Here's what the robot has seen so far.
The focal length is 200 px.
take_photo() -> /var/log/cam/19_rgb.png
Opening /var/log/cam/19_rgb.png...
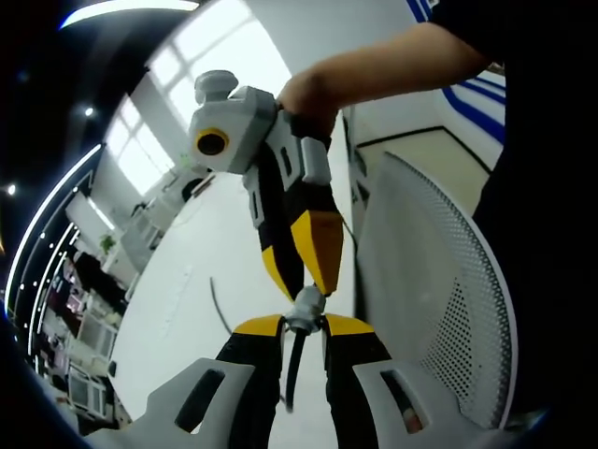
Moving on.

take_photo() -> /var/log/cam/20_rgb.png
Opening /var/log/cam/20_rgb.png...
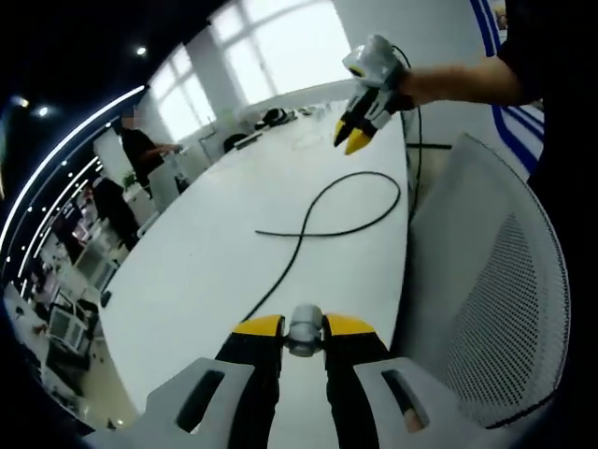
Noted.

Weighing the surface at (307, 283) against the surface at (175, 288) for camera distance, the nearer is the surface at (307, 283).
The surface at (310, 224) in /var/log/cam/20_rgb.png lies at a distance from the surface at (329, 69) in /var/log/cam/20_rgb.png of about 220 cm.
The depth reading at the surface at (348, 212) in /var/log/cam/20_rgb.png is 48 cm.
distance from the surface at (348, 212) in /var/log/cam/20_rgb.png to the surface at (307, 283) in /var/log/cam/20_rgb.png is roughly 21 cm
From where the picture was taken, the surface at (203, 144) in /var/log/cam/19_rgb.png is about 13 cm away.
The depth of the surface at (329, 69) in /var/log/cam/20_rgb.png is 174 cm.
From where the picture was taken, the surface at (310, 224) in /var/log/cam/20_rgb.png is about 50 cm away.
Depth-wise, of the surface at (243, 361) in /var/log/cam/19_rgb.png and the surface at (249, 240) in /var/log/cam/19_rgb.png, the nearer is the surface at (243, 361) in /var/log/cam/19_rgb.png.
